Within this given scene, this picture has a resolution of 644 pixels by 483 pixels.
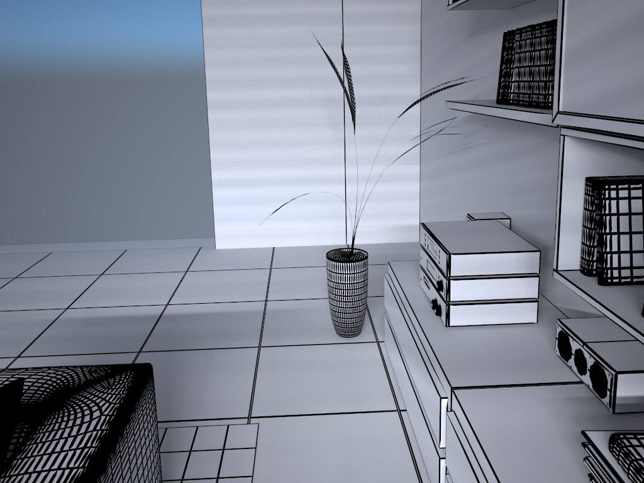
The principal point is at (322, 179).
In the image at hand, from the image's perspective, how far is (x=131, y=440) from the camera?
1357 millimetres

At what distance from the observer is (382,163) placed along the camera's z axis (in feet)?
14.6

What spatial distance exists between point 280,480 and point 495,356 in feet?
2.74

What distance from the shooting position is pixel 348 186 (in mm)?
4460

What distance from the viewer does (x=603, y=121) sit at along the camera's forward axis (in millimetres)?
1194

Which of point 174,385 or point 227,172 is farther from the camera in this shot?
point 227,172

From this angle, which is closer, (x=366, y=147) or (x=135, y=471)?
(x=135, y=471)

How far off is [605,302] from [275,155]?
3.31 meters

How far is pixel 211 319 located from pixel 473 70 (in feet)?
6.63

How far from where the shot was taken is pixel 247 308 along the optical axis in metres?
3.30

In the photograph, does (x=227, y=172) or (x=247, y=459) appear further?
(x=227, y=172)

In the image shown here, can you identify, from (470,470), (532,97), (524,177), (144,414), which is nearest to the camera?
(470,470)

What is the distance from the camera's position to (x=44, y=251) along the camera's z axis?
4572 millimetres

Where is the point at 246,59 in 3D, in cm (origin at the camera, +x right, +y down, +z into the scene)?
(-58, -92, 425)

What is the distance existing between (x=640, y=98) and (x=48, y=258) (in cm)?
438

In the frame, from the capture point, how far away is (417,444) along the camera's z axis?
77.7 inches

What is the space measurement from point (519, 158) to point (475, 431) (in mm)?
1369

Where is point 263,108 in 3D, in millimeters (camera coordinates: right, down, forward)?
(-459, -557, 4323)

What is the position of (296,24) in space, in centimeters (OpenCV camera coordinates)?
(-19, -118, 422)

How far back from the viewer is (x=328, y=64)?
169 inches

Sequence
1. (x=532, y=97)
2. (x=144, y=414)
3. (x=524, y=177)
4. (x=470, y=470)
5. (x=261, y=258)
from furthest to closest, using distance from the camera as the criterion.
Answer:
(x=261, y=258) → (x=524, y=177) → (x=532, y=97) → (x=144, y=414) → (x=470, y=470)

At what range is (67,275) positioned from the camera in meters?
3.95

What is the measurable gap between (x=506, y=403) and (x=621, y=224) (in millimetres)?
565
